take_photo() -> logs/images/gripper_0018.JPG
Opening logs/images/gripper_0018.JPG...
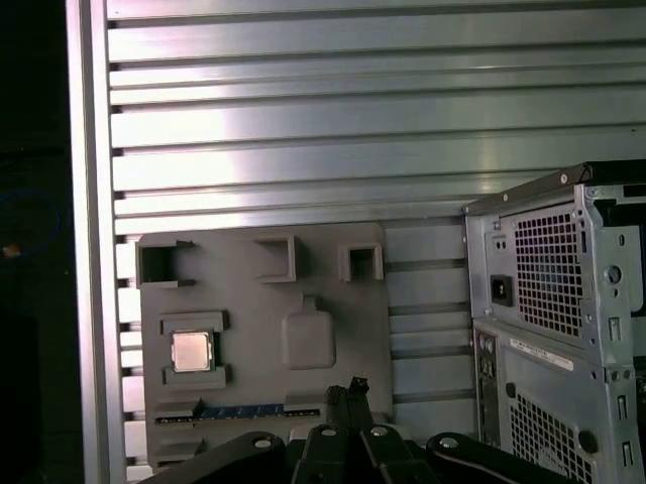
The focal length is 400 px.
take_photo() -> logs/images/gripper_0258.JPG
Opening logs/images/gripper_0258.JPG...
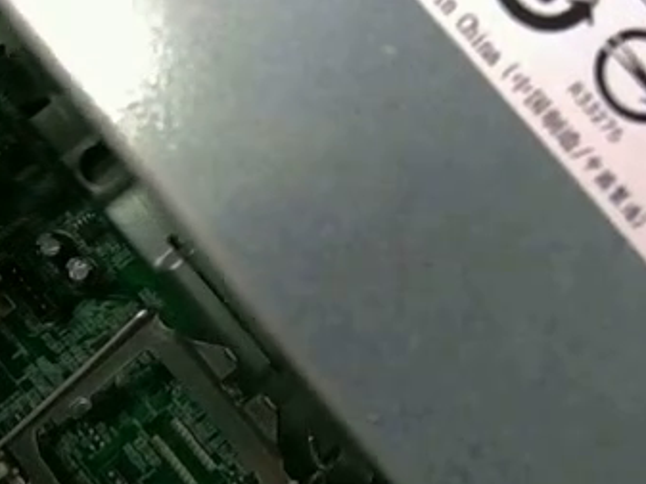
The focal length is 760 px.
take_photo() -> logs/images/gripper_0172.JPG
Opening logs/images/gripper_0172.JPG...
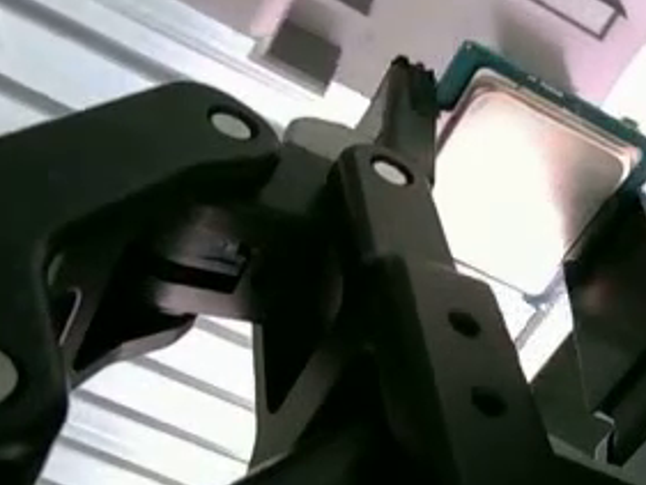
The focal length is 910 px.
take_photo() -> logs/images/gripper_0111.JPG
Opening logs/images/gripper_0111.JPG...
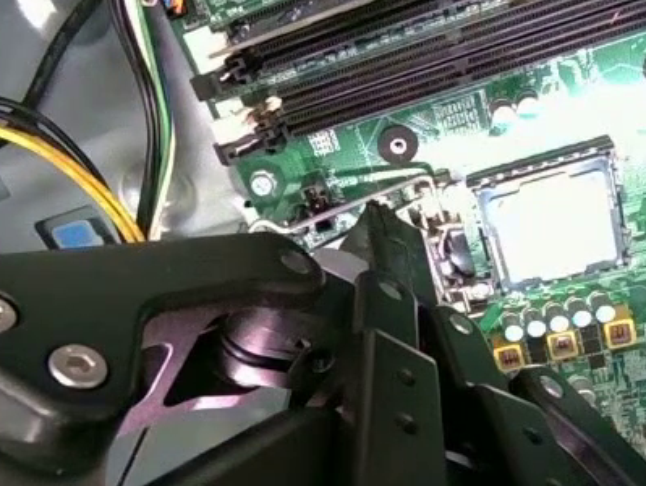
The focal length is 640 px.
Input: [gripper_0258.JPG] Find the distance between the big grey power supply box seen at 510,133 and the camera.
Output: Roughly 1.7 inches.
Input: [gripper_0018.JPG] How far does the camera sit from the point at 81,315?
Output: It's about 14.1 inches away.
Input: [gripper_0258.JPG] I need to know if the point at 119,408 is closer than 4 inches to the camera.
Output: No
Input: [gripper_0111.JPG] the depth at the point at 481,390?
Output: Looks like 4.0 inches.
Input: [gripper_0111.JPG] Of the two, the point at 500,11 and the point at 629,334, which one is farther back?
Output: Probably the point at 629,334.
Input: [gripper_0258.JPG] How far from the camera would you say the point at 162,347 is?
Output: Roughly 7.1 inches from the viewpoint.
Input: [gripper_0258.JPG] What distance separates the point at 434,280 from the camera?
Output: It's roughly 1.7 inches from the lens.
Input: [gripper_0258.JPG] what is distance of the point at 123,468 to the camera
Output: About 6.9 inches from the camera.
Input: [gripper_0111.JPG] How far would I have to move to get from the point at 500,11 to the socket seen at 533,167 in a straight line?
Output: They're about 1.8 inches apart.
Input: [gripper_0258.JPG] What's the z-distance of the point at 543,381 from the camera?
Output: I'd estimate 1.7 inches.
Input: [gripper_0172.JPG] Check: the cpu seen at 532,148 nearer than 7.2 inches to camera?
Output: Yes
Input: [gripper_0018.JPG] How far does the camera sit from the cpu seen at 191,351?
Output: It's 13.4 inches away.
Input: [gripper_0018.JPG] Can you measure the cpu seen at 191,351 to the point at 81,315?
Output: It's about 4.4 inches.
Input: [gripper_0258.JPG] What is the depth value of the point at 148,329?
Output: 7.1 inches.
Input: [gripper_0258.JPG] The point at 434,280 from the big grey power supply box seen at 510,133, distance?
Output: Looks like 0.4 inches.
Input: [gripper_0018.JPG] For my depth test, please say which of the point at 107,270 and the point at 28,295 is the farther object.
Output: The point at 28,295 is the more distant one.
